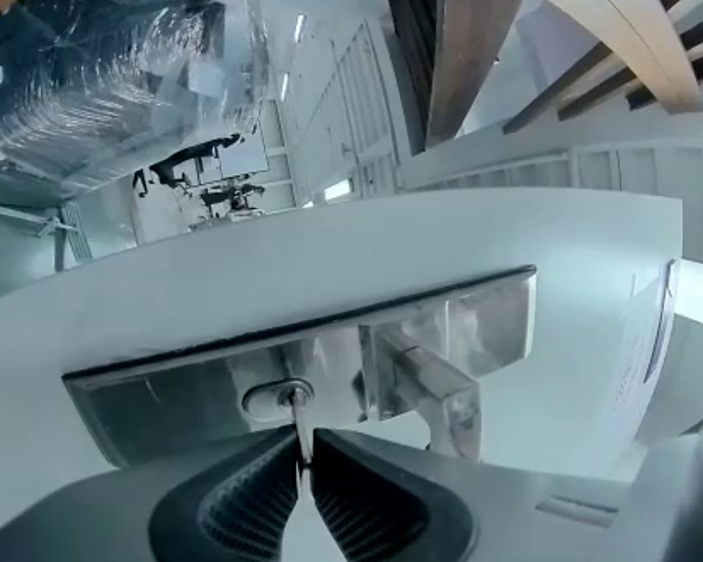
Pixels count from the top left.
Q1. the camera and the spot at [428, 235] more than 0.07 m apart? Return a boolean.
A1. true

